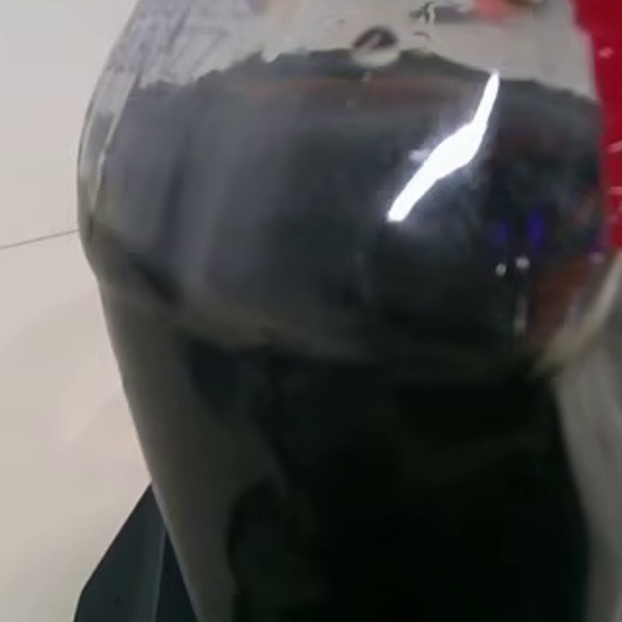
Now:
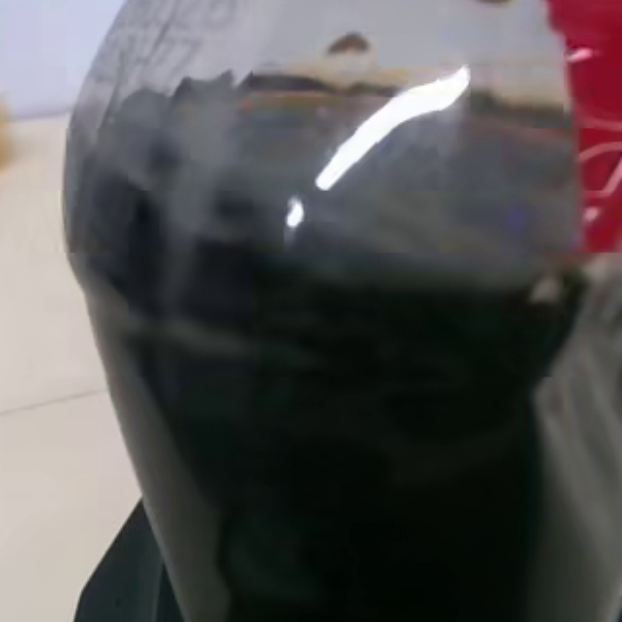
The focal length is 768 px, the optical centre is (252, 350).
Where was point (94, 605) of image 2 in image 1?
on the gripper
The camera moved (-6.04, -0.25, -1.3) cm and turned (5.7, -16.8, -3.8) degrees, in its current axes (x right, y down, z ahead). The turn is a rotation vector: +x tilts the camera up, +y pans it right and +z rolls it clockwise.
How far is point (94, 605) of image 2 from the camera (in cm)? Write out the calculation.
In image 1: it moves with the camera, so can't triangulate
Depth by eye: about 6.8 cm
